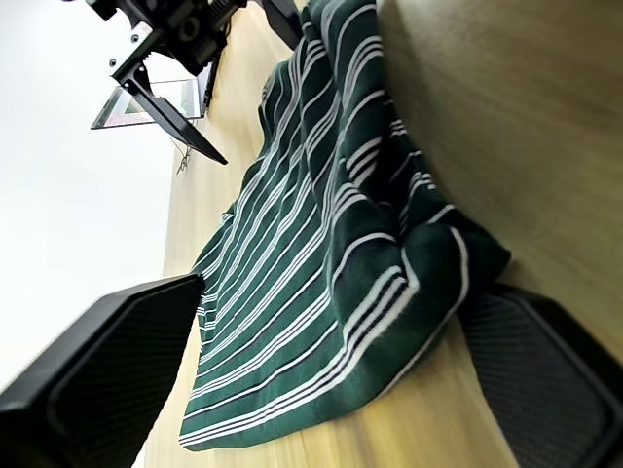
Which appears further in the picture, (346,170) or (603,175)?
(346,170)

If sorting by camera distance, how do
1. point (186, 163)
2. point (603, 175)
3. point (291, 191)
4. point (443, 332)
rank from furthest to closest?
point (186, 163) > point (291, 191) > point (443, 332) > point (603, 175)

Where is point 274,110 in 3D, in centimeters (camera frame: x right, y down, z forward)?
(-2.9, -9.8, 20.5)

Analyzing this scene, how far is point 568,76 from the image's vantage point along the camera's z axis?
8.0 cm

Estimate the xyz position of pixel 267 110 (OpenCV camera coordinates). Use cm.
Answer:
(-3.5, -10.0, 21.0)

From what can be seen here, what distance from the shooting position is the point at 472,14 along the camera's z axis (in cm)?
10.9

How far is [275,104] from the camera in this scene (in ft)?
0.67

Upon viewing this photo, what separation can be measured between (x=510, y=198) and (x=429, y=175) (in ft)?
0.10

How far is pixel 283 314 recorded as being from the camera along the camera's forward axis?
7.14 inches

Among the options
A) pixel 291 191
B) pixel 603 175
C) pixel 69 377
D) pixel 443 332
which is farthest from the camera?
pixel 291 191

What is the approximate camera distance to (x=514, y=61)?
9.3 cm

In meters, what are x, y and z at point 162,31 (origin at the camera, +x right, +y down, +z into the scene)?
(-0.105, -0.150, 0.200)

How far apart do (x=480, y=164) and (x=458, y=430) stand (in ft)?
0.27

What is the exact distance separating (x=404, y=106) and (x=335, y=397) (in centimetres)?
13.1

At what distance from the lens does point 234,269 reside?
10.93 inches

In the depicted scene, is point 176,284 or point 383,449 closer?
point 176,284

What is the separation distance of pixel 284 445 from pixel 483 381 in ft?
0.41

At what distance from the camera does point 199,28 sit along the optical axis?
21.0 cm

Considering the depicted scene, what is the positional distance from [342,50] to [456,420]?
0.16m

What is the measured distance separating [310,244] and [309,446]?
0.10 m

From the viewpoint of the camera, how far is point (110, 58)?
0.677 feet

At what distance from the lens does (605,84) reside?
0.237 ft

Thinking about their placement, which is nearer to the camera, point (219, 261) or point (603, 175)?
point (603, 175)
